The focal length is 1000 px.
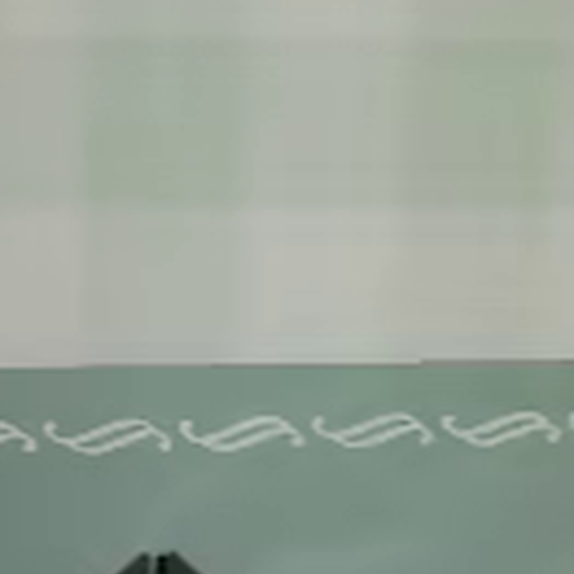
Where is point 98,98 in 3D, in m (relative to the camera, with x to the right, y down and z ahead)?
(-0.048, -0.048, 0.257)

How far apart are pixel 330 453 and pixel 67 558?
3.19 inches

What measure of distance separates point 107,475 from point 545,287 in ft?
0.438

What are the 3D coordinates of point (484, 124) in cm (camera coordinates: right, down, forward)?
(5.2, -4.3, 28.3)

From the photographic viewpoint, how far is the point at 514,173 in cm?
28.8

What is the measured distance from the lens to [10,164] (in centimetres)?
25.4

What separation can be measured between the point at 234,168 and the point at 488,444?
110 mm

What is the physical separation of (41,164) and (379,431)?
121mm

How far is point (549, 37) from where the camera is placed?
0.283 m

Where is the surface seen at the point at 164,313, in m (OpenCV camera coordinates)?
(-0.033, 0.007, 0.271)

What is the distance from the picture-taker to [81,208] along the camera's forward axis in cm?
26.0

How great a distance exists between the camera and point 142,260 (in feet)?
0.875

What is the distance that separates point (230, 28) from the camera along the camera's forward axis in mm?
262

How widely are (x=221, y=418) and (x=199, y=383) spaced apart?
0.040 ft

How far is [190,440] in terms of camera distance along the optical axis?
278mm

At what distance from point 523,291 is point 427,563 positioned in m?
0.084

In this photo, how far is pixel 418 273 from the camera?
0.286 meters

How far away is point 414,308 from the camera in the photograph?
288 millimetres
